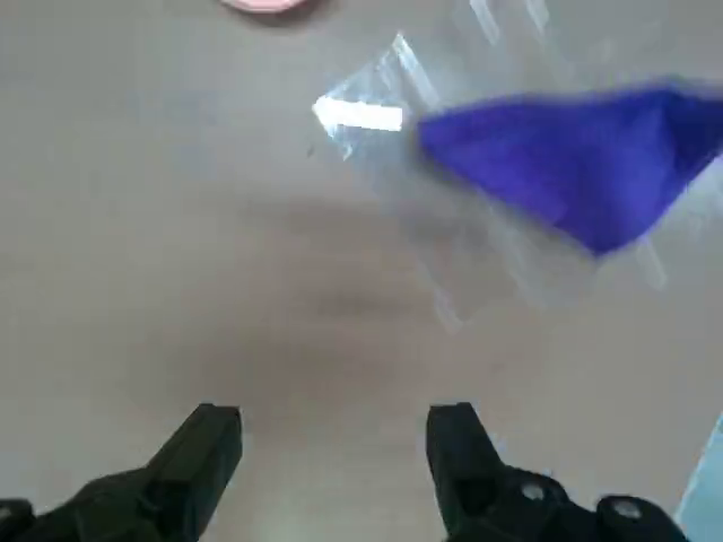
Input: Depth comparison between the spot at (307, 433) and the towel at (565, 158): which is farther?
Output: spot at (307, 433)
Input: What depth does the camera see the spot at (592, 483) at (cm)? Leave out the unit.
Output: 59.5
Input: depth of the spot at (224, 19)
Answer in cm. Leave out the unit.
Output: 42.4
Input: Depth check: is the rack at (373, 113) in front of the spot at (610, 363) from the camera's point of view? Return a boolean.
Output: true
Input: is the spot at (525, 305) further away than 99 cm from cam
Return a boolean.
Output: false
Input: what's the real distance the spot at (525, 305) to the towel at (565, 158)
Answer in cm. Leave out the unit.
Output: 21.8
